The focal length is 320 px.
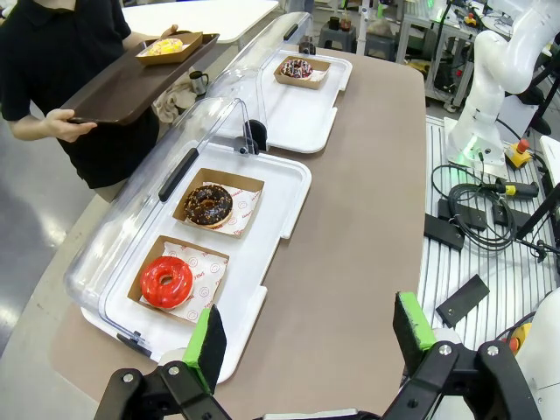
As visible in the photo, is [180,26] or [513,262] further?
[180,26]

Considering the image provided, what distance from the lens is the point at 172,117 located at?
1697 millimetres

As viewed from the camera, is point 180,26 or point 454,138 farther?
point 180,26

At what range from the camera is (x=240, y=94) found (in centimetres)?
56.5

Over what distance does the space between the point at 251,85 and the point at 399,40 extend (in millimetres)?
1950

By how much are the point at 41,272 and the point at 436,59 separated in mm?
2996

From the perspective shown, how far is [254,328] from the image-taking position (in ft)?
1.599

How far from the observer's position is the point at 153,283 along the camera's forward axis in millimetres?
490

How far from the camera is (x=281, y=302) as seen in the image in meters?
0.514

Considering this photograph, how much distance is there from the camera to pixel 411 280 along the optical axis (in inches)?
20.80

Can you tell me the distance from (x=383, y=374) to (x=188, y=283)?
0.350 meters

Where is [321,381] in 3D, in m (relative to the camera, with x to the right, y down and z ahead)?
(0.065, 0.255, 0.437)

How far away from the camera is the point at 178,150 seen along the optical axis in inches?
17.71

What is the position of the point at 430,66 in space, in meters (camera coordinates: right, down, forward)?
(1.249, -1.218, 2.226)

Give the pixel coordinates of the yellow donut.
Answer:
(165,45)

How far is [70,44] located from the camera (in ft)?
1.813

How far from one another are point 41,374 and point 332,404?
1.602 meters
